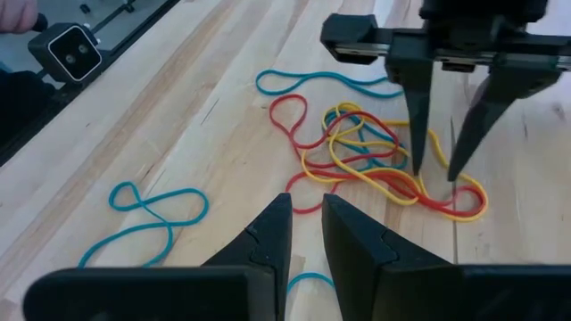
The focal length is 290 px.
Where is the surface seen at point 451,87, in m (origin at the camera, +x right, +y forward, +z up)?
(0.155, 0.267, 0.066)

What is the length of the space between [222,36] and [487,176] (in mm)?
311

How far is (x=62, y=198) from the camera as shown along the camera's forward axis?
22.5 cm

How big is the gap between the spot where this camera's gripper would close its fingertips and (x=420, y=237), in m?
0.11

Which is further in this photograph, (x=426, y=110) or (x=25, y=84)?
(x=25, y=84)

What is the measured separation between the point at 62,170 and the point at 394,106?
29.1cm

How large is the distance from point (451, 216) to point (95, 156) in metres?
0.28

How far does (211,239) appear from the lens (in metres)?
0.20

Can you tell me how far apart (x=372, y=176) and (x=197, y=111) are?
16.8 centimetres

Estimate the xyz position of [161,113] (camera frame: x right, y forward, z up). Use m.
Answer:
(-0.117, 0.276, 0.044)

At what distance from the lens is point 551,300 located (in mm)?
35

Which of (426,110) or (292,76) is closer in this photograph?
(426,110)

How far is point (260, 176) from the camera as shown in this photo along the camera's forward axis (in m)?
0.22

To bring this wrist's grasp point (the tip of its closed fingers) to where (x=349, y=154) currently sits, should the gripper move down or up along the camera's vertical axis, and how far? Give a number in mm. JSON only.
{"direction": "up", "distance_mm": 22}

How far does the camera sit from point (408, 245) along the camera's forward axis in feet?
0.22

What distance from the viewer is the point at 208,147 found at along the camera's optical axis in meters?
0.25

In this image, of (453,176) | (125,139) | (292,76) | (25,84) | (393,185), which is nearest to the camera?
(453,176)

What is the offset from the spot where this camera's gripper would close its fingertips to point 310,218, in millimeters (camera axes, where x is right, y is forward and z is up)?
(7, 90, -22)

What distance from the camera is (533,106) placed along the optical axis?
246 mm

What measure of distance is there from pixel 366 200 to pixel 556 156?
0.487 feet

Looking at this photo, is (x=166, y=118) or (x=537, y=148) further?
(x=166, y=118)

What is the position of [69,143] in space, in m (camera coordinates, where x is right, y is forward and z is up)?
(-0.195, 0.262, 0.015)

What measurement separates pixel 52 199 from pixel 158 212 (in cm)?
9.1

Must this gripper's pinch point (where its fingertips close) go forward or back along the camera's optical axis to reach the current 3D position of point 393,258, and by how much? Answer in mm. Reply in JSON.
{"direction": "back", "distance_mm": 47}

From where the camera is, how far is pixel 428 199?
19.8 centimetres

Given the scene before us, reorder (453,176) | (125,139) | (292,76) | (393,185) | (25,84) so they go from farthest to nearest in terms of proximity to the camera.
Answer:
(25,84) → (292,76) → (125,139) → (393,185) → (453,176)

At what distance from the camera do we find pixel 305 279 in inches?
6.93
